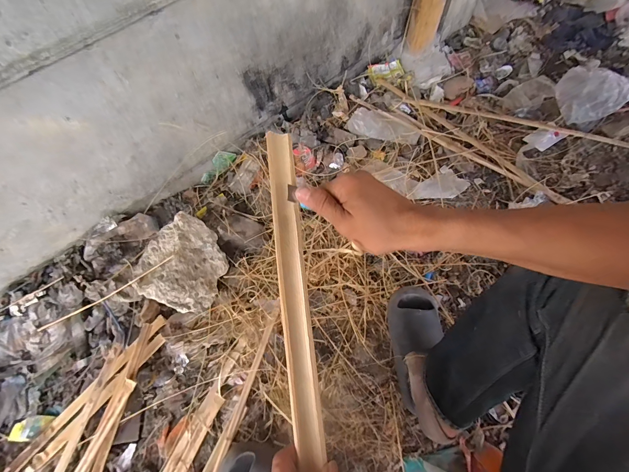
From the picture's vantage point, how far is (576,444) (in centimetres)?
33.5

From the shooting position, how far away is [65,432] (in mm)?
668

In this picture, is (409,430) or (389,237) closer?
(389,237)

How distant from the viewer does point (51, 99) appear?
55.3 cm

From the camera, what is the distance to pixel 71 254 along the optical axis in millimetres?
793

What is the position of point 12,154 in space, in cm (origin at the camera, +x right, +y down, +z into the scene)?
(-56.9, -15.5, 57.6)

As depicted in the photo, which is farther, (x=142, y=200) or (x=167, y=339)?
(x=142, y=200)

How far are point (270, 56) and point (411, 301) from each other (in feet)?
2.317

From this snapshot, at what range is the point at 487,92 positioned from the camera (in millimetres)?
1037

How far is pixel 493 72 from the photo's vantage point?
1.019 m

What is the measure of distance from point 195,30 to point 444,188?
2.346ft

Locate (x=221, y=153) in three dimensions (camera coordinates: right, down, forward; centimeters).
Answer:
(-27.9, -24.9, 91.6)

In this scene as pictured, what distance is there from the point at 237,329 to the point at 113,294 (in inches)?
12.73

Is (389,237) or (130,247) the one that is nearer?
(389,237)

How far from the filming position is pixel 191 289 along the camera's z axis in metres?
0.736

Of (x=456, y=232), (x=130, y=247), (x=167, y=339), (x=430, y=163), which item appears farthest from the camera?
(x=430, y=163)

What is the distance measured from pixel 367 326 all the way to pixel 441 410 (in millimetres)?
226

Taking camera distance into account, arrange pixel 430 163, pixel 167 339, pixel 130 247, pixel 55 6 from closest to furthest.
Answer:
pixel 55 6 → pixel 167 339 → pixel 130 247 → pixel 430 163

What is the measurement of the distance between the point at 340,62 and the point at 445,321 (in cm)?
81.7

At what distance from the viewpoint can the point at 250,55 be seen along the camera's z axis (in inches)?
29.52

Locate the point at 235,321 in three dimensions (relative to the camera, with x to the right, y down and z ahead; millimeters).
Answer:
(-191, 205, 734)

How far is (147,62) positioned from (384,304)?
737 millimetres

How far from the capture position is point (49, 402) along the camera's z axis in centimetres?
71.7
